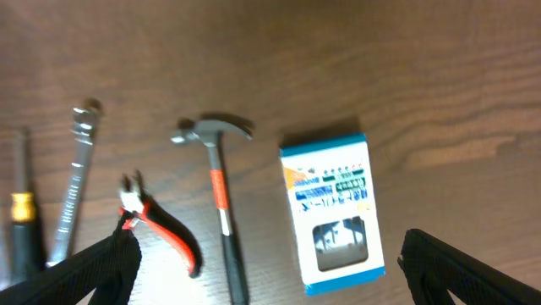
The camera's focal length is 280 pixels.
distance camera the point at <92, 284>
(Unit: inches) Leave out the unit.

2.8

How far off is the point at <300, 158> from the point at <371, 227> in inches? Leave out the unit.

3.6

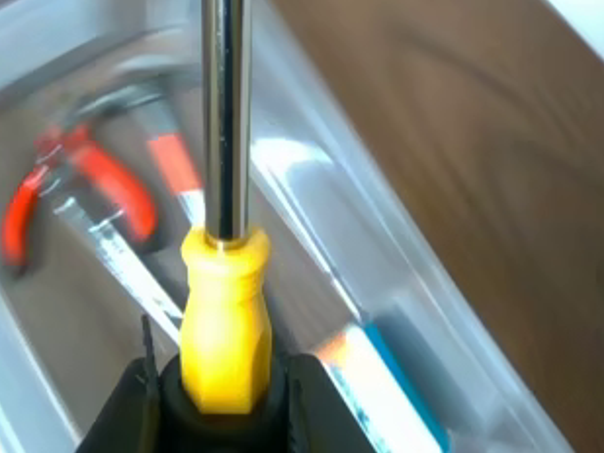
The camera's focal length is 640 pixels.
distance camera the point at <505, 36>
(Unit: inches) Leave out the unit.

16.5

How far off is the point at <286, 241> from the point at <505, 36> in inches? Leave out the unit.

7.9

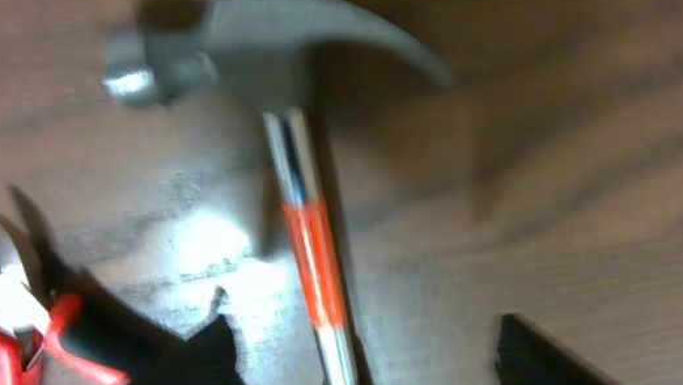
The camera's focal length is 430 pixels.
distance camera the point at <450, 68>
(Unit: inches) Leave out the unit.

3.8

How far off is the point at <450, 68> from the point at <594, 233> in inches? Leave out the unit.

2.4

